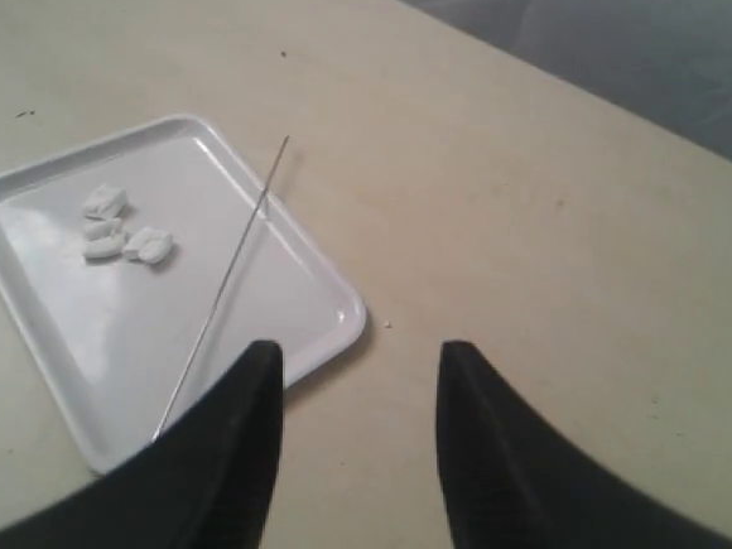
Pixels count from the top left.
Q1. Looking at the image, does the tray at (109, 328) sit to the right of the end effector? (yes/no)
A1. No.

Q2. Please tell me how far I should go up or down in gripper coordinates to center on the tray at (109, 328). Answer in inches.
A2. down by 5.3

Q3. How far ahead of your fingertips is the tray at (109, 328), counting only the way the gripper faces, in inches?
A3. 10.1

